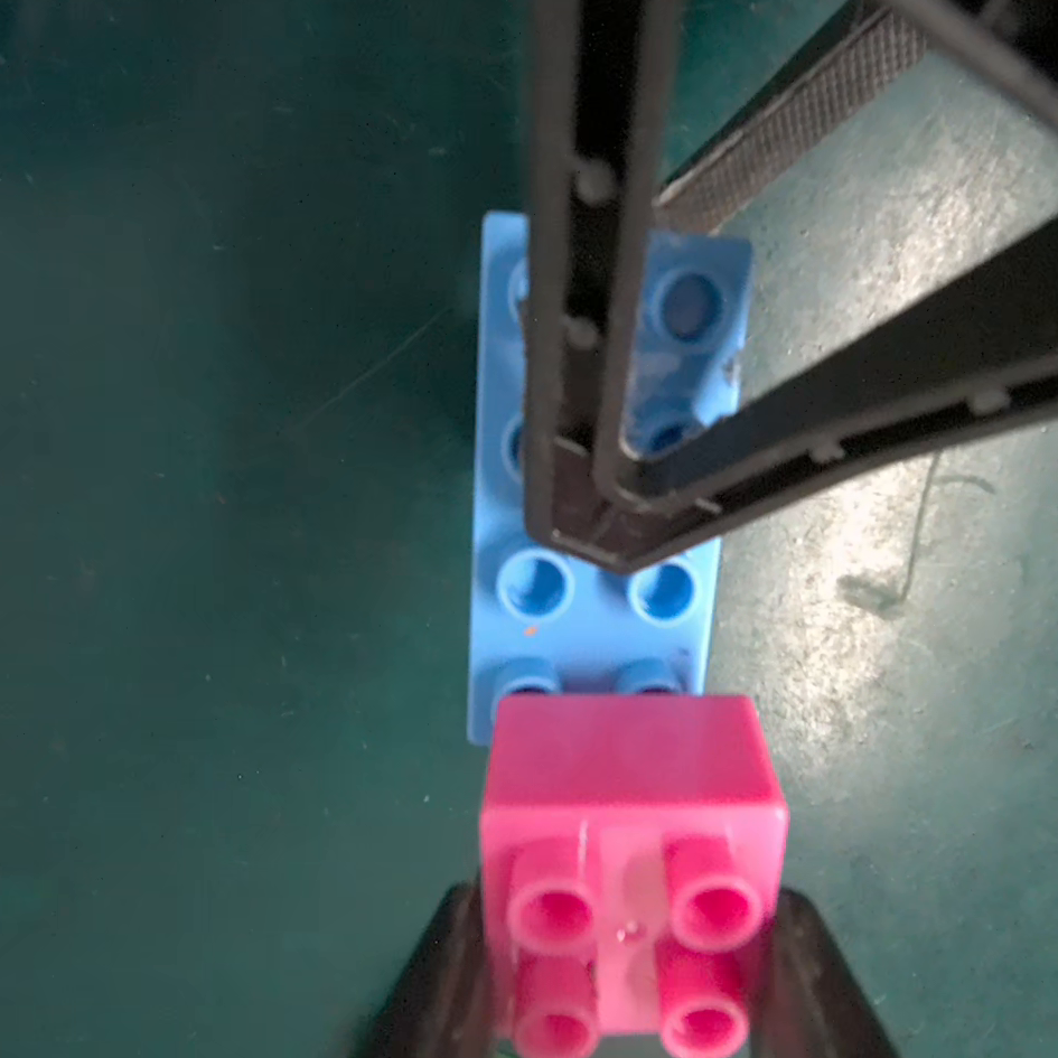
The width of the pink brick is 0.030 metres.
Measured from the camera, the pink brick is 0.075 metres away.
